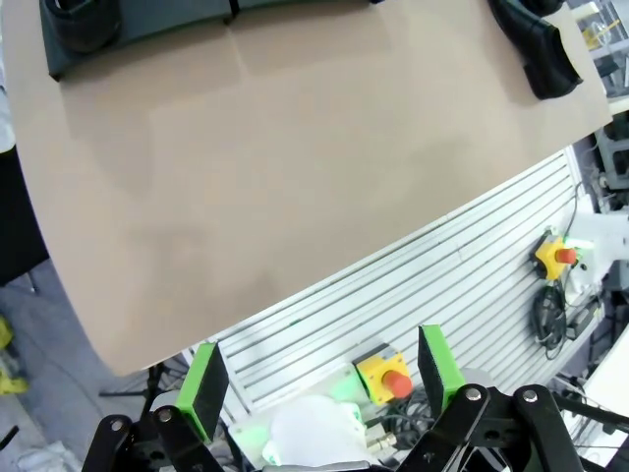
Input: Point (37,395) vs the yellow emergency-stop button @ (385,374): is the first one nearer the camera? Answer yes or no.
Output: No.
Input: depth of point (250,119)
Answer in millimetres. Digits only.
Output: 401
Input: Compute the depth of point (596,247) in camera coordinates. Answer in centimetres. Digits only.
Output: 68.0
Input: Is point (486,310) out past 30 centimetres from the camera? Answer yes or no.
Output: Yes.
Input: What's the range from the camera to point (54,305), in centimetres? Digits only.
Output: 105.8
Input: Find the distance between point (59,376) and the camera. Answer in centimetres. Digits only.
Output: 105.7
